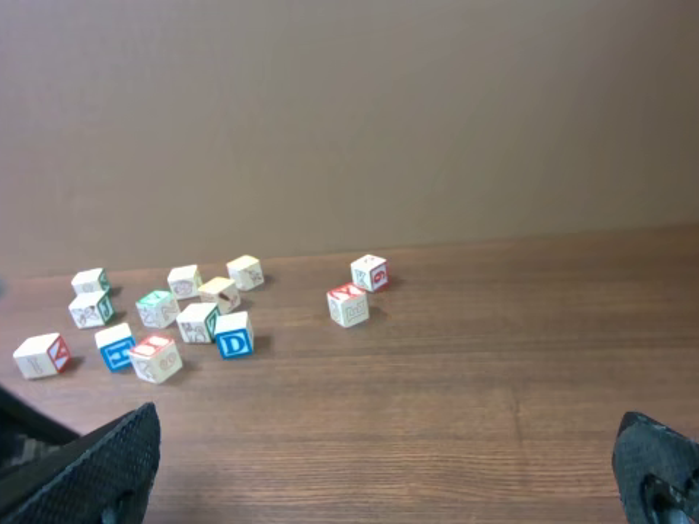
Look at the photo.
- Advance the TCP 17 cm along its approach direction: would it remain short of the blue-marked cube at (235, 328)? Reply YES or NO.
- YES
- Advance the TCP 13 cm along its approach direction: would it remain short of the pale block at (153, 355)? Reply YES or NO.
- YES
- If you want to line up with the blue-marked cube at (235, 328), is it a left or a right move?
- Left
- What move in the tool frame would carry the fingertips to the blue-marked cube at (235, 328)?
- Left 14.3 cm; down 16.7 cm; forward 29.8 cm
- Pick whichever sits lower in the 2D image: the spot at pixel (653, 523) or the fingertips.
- The spot at pixel (653, 523)
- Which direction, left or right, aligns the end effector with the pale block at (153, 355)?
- Left
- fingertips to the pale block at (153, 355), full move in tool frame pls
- Left 20.7 cm; down 17.7 cm; forward 26.8 cm
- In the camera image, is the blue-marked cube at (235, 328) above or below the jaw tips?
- Above
